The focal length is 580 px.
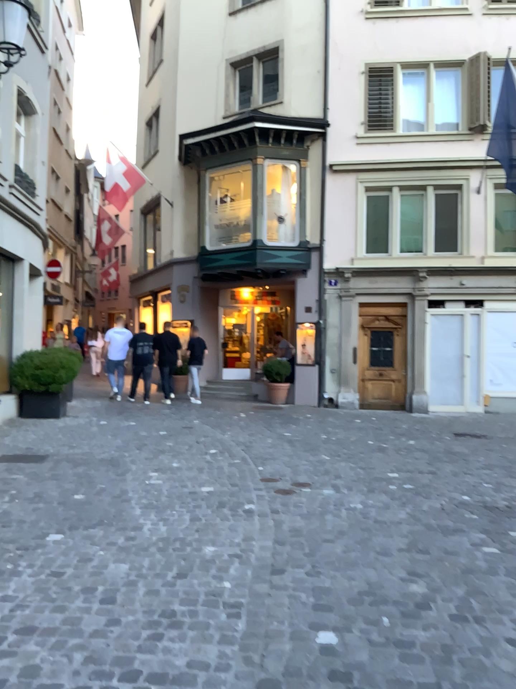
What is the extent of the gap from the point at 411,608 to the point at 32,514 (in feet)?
9.36

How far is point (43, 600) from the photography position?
290 centimetres

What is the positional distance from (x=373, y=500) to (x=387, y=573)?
164 cm

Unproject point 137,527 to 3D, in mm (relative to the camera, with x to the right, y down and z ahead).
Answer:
(-845, 1341, 4090)

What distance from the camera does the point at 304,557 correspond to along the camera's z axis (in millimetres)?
3600

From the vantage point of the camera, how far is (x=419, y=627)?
8.77 ft

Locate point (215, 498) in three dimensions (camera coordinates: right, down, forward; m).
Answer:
(-0.36, 1.38, 4.99)

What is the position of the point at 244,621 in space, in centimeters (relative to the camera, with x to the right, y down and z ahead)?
(-6, 133, 272)

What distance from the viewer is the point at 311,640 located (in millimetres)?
2547

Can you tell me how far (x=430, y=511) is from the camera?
15.1 ft

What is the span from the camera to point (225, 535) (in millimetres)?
3994

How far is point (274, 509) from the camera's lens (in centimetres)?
471

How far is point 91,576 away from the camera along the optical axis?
126 inches

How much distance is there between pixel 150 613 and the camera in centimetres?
277
